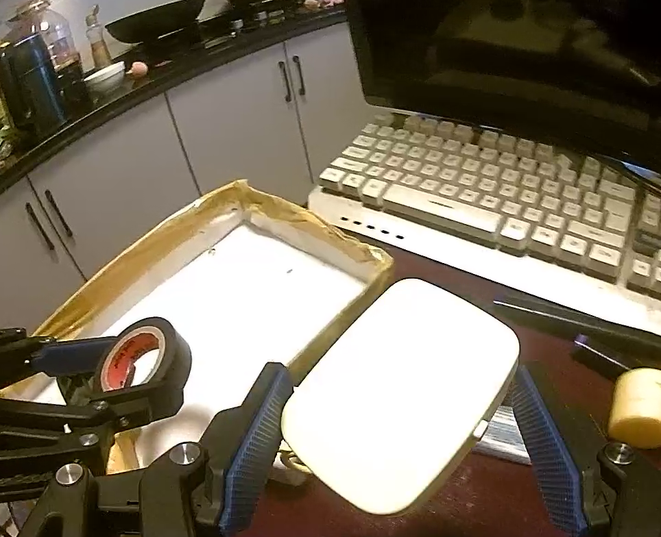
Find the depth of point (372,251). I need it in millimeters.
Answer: 294 mm
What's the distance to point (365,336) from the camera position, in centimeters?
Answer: 11.5 cm
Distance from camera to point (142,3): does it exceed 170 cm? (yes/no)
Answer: No
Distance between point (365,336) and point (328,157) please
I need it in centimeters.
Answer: 131.8 cm
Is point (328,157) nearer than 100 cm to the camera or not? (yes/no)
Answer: No
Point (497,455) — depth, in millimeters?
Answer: 200 mm
